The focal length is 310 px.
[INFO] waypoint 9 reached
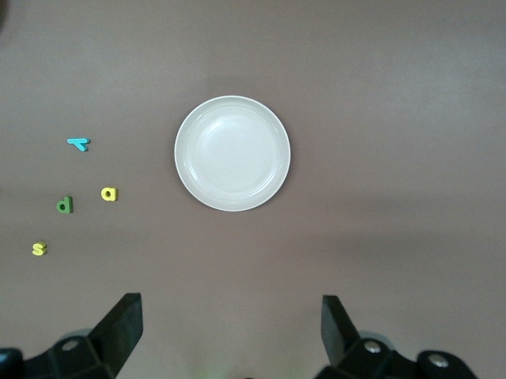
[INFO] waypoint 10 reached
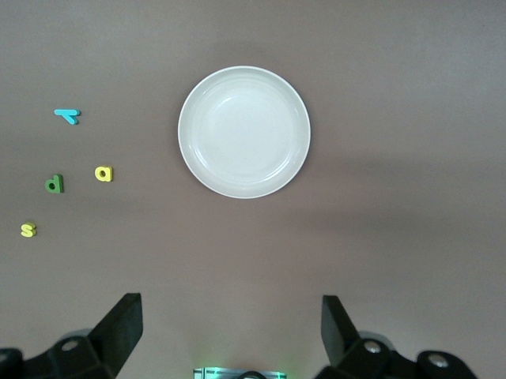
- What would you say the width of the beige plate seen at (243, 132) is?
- About 199 millimeters
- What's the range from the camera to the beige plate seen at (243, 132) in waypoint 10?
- About 476 millimeters
